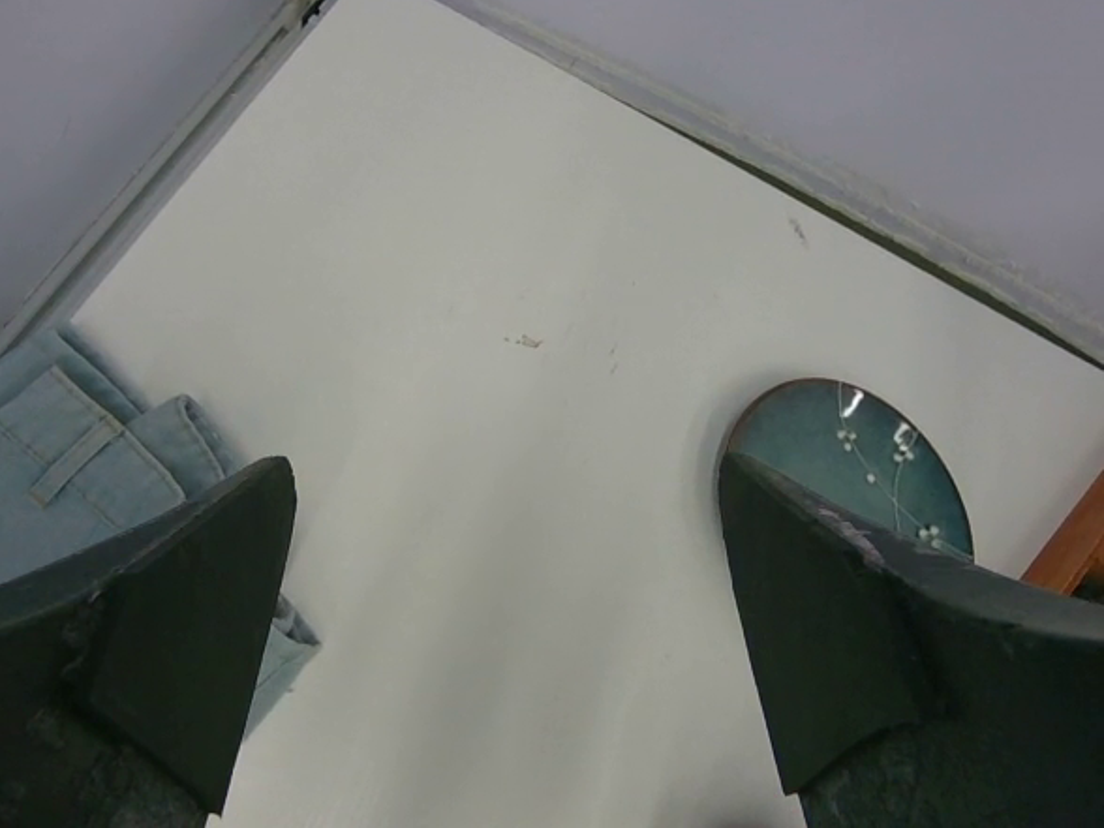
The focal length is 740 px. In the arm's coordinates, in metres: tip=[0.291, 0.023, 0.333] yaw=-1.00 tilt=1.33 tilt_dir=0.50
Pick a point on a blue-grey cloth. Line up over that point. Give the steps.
Blue-grey cloth: at (46, 460)
Spot straight below the gripper: (354, 634)
Offset right in the picture ≈ -0.174 m
Offset up in the picture ≈ 0.080 m
Picture right, in the arm's axes = (cos(yaw), sin(yaw)) = (cos(-1.00), sin(-1.00)) = (0.540, -0.841)
Picture up, in the arm's axes = (-sin(yaw), cos(yaw)) = (0.841, 0.540)
Move = offset right × picture right + offset up × picture up = -0.174 × (0.540, -0.841) + 0.080 × (0.841, 0.540) = (-0.027, 0.190) m
Goal = tip + move = (0.291, 0.023) + (-0.027, 0.190) = (0.264, 0.213) m
Distance to move = √((-0.027)² + 0.190²) = 0.192 m
Lined up to begin with (within 0.02 m)? 0.192 ≥ 0.02, so no
